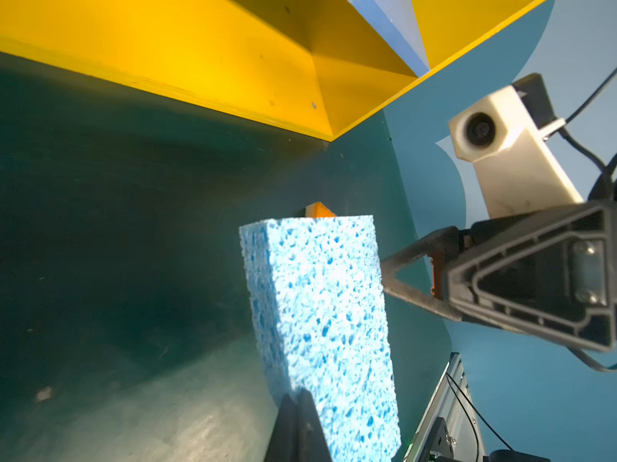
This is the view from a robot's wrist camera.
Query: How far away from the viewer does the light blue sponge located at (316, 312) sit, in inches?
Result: 3.8 inches
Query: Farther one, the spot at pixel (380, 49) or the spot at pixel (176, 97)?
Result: the spot at pixel (380, 49)
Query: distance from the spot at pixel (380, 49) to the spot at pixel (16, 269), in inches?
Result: 14.7 inches
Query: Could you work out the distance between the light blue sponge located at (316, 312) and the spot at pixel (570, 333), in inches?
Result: 4.9 inches
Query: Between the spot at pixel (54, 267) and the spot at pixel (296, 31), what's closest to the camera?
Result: the spot at pixel (54, 267)
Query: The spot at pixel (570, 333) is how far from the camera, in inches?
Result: 4.9 inches
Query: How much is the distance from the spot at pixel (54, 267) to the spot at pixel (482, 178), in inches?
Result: 10.2 inches
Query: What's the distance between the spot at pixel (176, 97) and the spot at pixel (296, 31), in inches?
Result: 9.0 inches
